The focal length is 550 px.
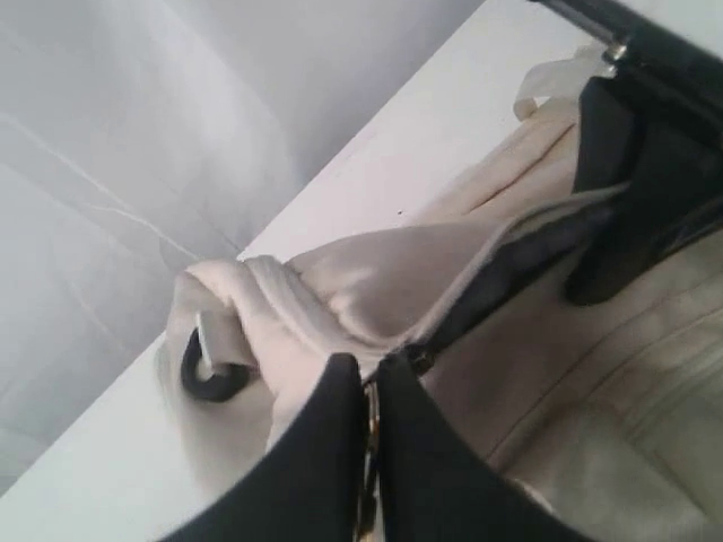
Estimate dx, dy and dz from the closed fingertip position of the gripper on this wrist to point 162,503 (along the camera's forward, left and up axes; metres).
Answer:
(0.382, 0.179, -0.198)

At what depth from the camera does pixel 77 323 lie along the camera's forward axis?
0.70 metres

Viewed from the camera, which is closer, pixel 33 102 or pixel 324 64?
pixel 33 102

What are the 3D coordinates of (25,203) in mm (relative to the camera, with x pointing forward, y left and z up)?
(613, 365, 46)

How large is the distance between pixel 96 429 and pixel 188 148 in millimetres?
353

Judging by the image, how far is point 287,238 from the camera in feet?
2.33

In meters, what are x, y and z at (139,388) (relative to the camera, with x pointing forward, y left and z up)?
(0.655, 0.258, -0.167)

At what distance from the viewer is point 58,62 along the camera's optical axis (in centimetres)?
58.0

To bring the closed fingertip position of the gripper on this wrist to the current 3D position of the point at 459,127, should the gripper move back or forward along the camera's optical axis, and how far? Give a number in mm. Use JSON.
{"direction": "forward", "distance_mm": 543}

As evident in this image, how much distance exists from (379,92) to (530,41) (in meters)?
0.24

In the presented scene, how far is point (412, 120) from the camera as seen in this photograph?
0.74 metres

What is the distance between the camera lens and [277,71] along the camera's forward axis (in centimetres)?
75.2

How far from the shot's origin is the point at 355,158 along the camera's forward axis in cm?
75.8

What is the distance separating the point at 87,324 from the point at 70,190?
17.9 cm

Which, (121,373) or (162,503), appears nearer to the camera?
(162,503)

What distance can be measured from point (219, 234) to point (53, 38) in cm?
31.2

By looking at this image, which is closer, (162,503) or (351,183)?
(162,503)

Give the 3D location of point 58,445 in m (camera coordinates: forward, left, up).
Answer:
(0.665, 0.358, -0.236)

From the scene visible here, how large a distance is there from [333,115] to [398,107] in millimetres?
103

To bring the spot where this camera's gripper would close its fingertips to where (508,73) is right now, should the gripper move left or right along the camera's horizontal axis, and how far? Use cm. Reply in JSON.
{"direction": "right", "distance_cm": 18.0}

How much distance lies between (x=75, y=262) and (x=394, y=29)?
55.0 centimetres

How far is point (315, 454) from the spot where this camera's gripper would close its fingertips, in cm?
4.2

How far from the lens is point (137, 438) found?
23.23 inches

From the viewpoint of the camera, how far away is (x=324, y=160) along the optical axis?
2.796 ft

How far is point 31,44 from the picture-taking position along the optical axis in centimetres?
55.7
